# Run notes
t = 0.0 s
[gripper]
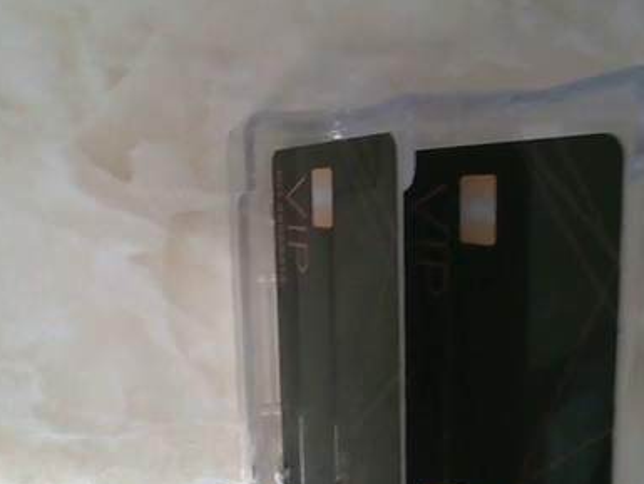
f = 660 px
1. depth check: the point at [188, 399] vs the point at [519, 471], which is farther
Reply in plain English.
That would be the point at [188, 399].
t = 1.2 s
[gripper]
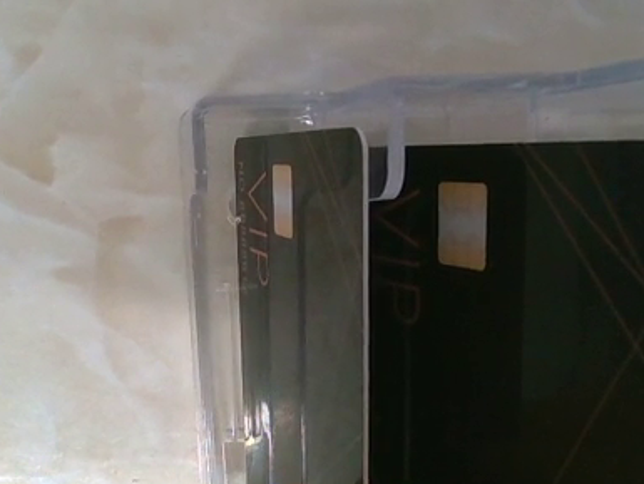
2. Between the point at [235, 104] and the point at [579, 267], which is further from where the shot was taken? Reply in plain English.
The point at [235, 104] is the more distant one.
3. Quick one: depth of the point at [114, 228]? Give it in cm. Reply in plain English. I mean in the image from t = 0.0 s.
15.0 cm or so.
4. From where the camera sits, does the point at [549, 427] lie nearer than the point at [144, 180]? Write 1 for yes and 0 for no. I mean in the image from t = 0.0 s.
1
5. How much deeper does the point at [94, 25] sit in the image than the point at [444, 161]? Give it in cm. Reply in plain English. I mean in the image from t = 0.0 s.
Around 4.6 cm, I think.
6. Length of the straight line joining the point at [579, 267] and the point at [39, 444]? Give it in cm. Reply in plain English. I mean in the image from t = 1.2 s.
Just about 10.9 cm.
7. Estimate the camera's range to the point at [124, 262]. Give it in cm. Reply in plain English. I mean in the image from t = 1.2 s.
Roughly 12.9 cm from the viewpoint.
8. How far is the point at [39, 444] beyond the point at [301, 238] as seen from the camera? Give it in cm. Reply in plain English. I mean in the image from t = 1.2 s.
3.2 cm more distance.
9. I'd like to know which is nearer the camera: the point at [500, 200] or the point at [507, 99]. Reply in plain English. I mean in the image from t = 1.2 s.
The point at [500, 200] is nearer the lens.
